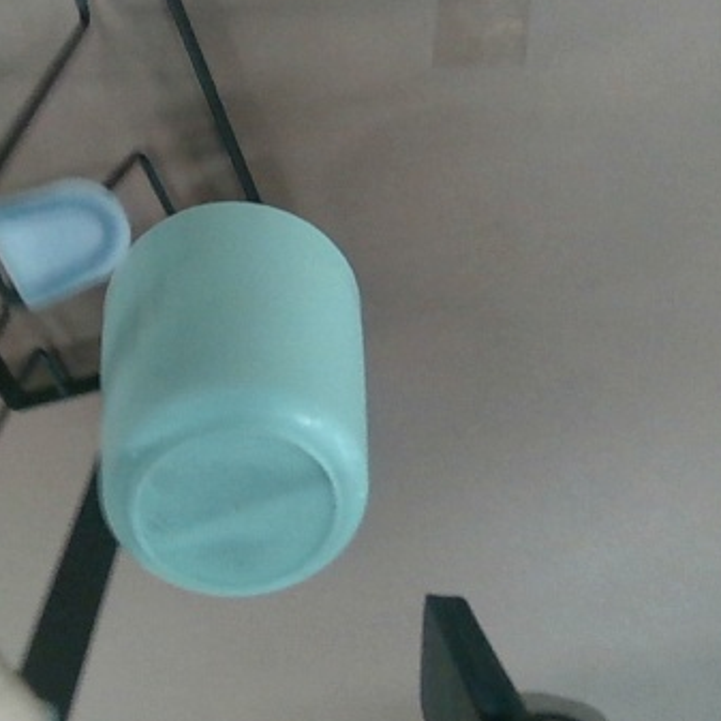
Not the length, the width: how wide is the blue cup at pixel x=232, y=330?
[A] 10.2cm
[B] 6.0cm
B
From end to end, how long is the blue cup at pixel x=232, y=330?
[A] 9.8cm
[B] 18.6cm
A
